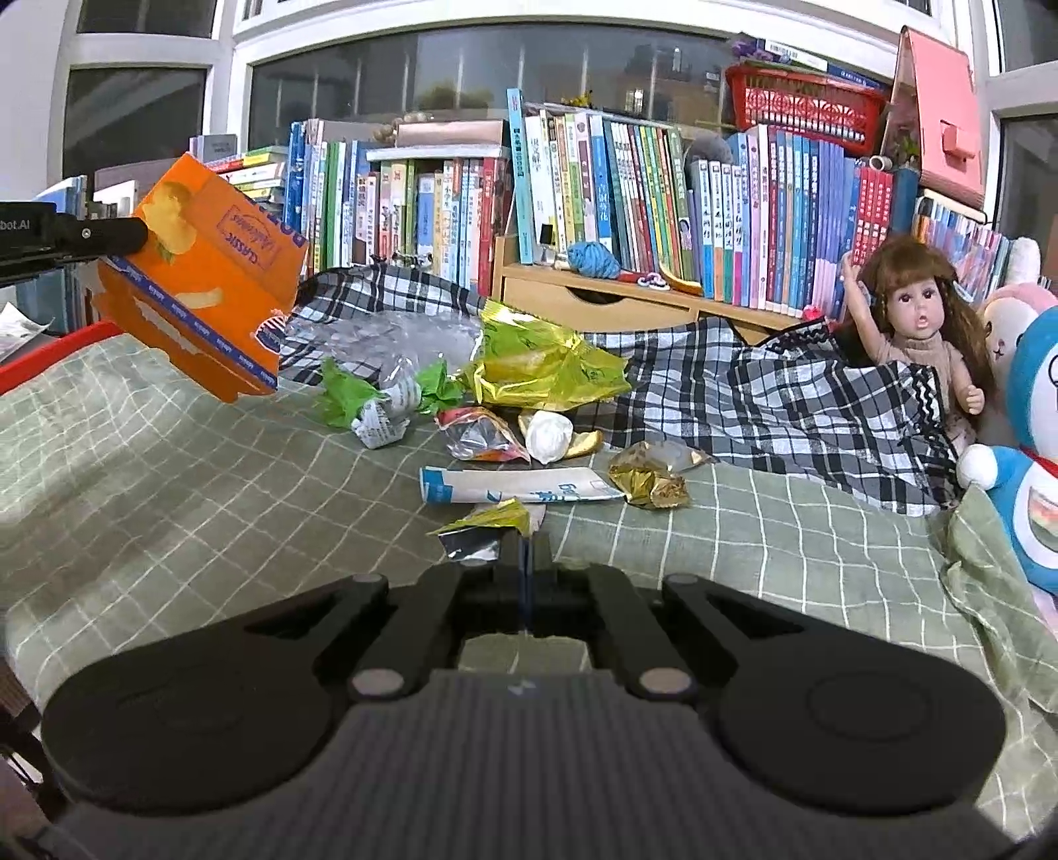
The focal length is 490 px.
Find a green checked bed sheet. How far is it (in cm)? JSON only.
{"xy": [165, 477], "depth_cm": 28.8}
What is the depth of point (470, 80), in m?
0.75
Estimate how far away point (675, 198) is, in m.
0.56
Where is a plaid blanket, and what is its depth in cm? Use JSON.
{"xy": [760, 391], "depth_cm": 50.6}
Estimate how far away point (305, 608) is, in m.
0.07
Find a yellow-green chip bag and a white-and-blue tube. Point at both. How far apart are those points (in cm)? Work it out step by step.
Yellow-green chip bag: pixel (543, 364), depth ≈ 32.3 cm
White-and-blue tube: pixel (522, 486), depth ≈ 30.5 cm
Gap across the image ≈ 7.9 cm
Depth gap = 32.3 - 30.5 = 1.8 cm
Distance = √(gap across the image² + depth gap²) = √(7.9² + 1.8²) = 8.1 cm
